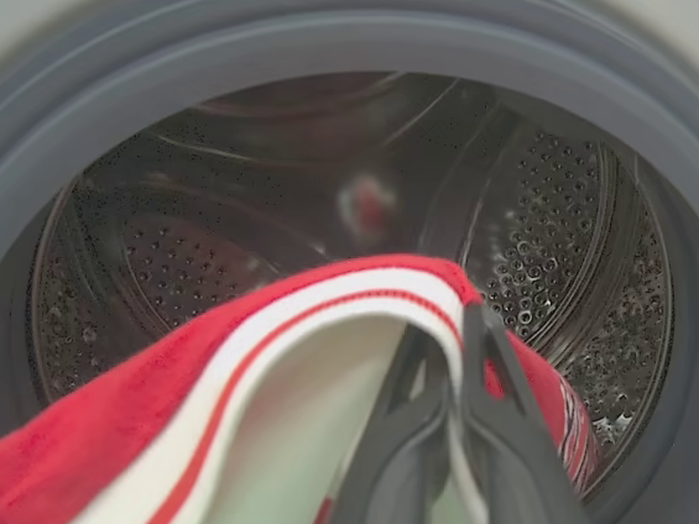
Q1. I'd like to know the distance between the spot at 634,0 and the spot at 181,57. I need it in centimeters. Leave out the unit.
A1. 11.8

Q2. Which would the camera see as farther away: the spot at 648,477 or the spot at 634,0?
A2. spot at 648,477

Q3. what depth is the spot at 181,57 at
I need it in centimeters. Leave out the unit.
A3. 15.2

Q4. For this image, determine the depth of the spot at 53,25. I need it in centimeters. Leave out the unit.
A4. 15.3

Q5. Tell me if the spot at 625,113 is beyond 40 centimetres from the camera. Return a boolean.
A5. False

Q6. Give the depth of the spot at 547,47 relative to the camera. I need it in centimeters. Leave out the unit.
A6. 14.8

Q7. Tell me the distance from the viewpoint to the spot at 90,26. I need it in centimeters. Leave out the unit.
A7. 15.2

